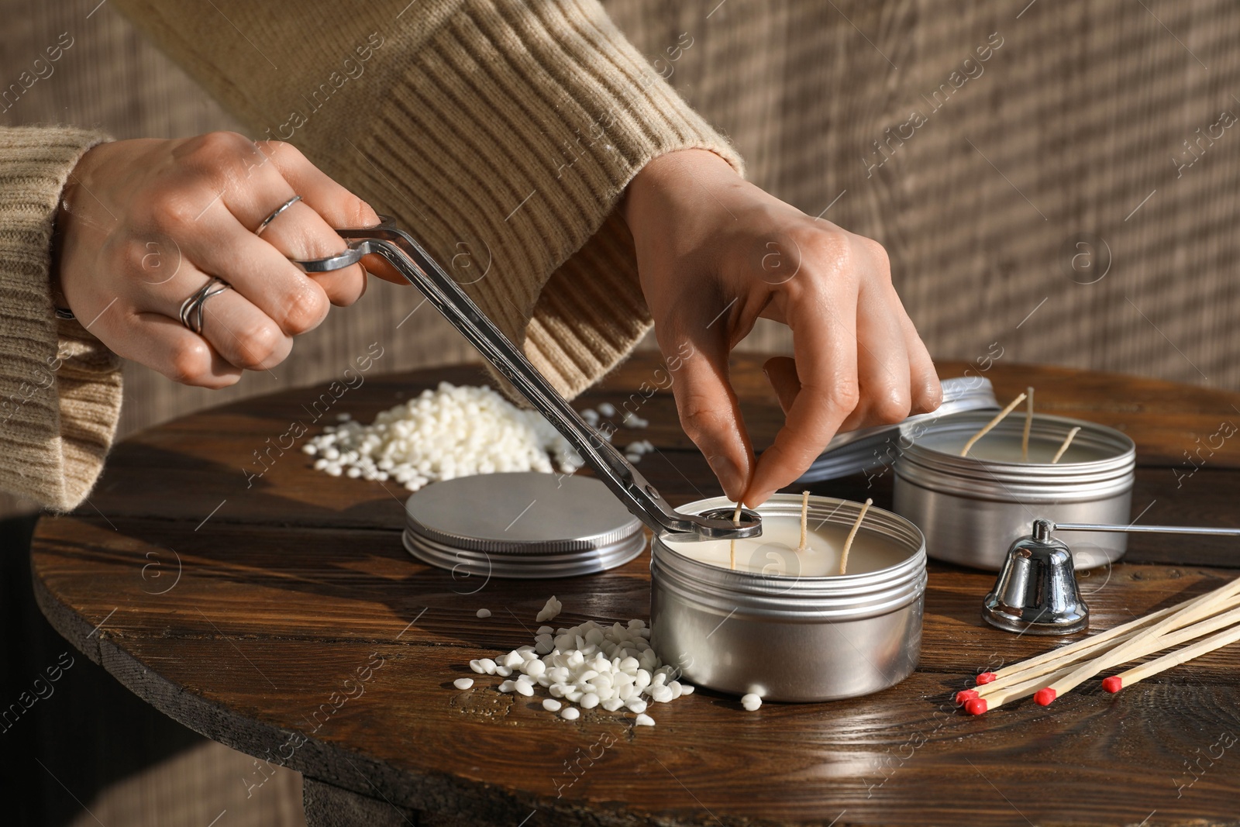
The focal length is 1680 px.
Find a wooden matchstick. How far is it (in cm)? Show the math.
Location: (1072, 650)
Edge pixels: (977, 684), (1190, 601)
Size in the image = sqrt((1190 - 977)**2 + (684 - 601)**2) = 229 px
Physical size ~ 7.8 cm
Depth = focal length * physical size / size in the image = 1680 * 7.8 / 229 = 57.2 cm
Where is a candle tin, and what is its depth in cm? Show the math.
Location: (791, 615)
Edge pixels: (650, 622), (923, 608)
Size in the image = sqrt((923 - 650)**2 + (622 - 608)**2) = 273 px
Physical size ~ 8.8 cm
Depth = focal length * physical size / size in the image = 1680 * 8.8 / 273 = 54.2 cm
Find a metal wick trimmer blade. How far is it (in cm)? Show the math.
Location: (527, 380)
Edge pixels: (338, 231), (754, 535)
Size in the image = sqrt((754 - 338)**2 + (535 - 231)**2) = 515 px
Physical size ~ 17.9 cm
Depth = focal length * physical size / size in the image = 1680 * 17.9 / 515 = 58.4 cm
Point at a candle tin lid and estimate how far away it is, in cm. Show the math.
Location: (521, 526)
Edge pixels: (407, 521), (642, 531)
Size in the image = sqrt((642 - 407)**2 + (531 - 521)**2) = 235 px
Physical size ~ 9.4 cm
Depth = focal length * physical size / size in the image = 1680 * 9.4 / 235 = 67.2 cm
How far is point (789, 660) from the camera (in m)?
0.54
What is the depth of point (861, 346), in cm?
59.3
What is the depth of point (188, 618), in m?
0.61
